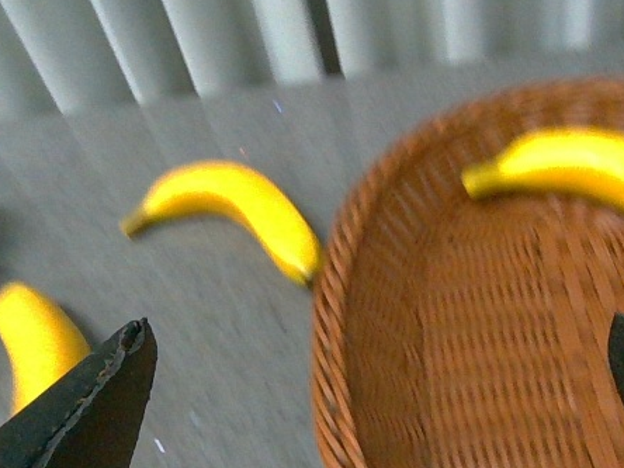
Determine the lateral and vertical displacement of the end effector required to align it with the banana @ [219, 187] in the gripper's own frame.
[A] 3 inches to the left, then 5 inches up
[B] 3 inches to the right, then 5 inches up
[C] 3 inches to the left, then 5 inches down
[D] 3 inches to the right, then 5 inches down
[C] 3 inches to the left, then 5 inches down

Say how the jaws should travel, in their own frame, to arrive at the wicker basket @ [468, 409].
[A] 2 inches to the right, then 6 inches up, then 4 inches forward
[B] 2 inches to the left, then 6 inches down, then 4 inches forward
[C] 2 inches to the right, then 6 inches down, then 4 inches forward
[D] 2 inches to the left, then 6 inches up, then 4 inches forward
[C] 2 inches to the right, then 6 inches down, then 4 inches forward

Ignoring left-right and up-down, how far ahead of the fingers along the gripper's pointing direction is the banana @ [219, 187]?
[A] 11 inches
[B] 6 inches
[A] 11 inches

